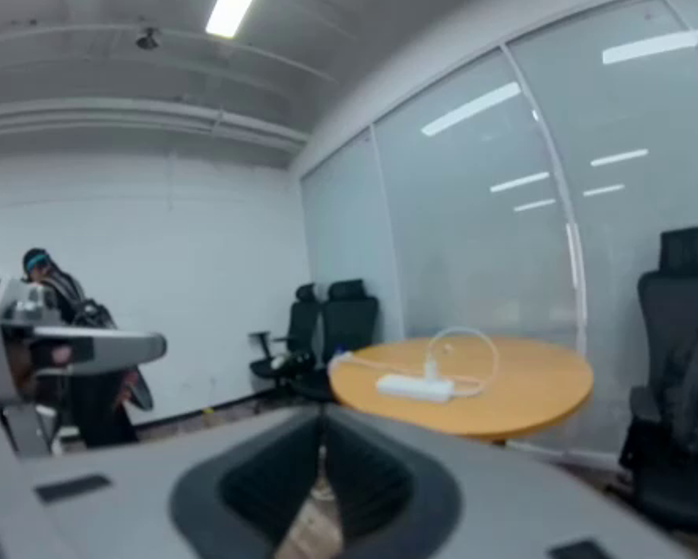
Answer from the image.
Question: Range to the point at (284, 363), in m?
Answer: roughly 1.894m

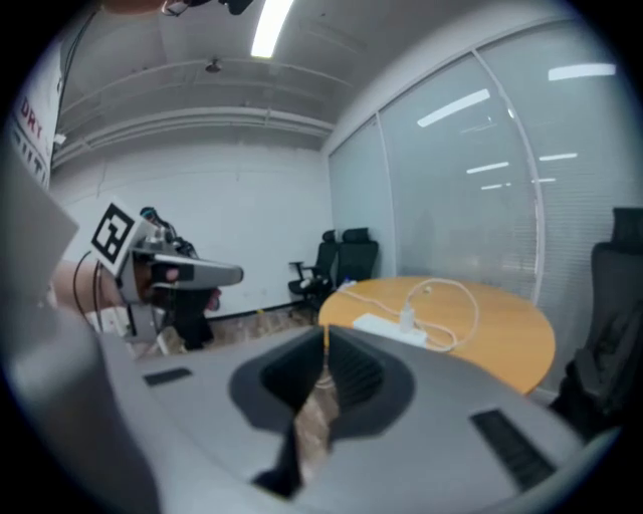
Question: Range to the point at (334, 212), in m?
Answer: roughly 2.241m

